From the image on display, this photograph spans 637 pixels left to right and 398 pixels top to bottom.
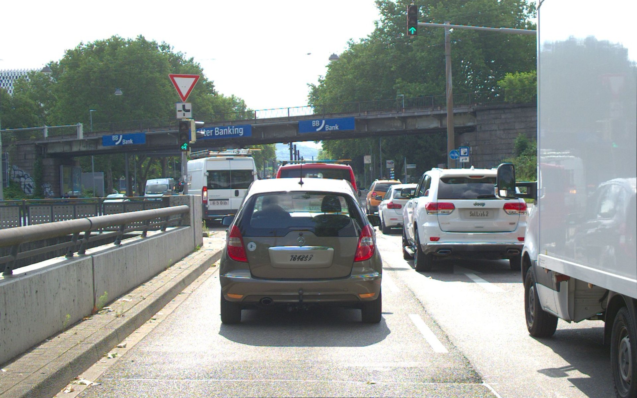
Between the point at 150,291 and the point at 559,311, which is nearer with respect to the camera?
the point at 559,311

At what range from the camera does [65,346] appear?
9708 mm

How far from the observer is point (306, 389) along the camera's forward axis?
337 inches

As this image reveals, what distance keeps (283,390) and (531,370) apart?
2202mm

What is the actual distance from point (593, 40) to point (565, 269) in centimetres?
192

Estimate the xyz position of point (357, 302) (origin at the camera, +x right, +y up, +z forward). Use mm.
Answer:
(436, -1142, 12185)

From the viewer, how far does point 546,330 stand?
11.3 m

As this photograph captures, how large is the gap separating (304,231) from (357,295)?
896 mm

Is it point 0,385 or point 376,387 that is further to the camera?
point 376,387

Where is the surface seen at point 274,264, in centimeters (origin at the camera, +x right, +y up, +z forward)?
(-45, -74, 1221)

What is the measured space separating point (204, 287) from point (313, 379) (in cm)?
767

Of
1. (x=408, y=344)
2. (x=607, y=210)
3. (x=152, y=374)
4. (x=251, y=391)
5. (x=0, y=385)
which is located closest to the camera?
(x=607, y=210)

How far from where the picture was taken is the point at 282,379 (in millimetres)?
8968

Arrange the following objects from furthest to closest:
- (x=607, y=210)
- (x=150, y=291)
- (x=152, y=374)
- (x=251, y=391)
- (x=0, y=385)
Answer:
(x=150, y=291)
(x=152, y=374)
(x=251, y=391)
(x=0, y=385)
(x=607, y=210)

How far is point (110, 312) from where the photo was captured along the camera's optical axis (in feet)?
40.2

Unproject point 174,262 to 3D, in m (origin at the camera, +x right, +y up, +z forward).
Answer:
(-2.26, -1.07, 18.05)

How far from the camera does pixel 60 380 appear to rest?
8.20 metres

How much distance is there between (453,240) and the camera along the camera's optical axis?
18886mm

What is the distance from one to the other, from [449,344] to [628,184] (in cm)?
438

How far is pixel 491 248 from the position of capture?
18.8m

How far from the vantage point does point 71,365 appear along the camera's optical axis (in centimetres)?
879

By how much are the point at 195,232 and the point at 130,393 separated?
508 inches

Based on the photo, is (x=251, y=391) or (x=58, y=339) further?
(x=58, y=339)
